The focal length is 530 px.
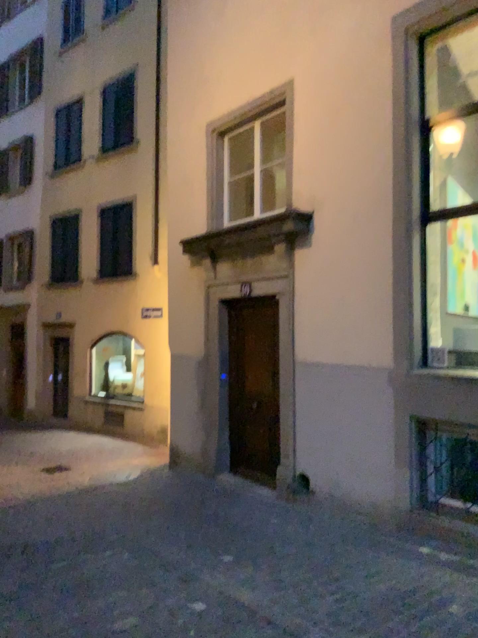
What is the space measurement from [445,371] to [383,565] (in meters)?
1.67

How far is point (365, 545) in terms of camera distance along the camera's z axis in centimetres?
404

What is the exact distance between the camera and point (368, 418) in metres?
4.88

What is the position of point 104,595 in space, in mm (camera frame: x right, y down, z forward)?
(-841, 1785, 3330)

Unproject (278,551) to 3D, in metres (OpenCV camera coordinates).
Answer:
(0.31, 1.80, 4.00)

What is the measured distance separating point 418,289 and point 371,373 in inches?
34.5

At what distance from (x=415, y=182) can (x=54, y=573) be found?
4218 millimetres

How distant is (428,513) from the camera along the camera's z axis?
14.7 feet

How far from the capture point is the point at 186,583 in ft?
11.5

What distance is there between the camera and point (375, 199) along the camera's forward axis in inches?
193

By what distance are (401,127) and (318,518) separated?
139 inches

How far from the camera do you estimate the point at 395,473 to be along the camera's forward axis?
4.72 m

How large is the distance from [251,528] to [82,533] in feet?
4.75

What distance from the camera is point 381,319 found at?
482cm

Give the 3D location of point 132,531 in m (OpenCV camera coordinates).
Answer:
(-0.91, 1.88, 4.55)

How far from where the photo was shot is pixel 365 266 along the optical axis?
194 inches

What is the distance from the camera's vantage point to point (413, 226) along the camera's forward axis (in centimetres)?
463
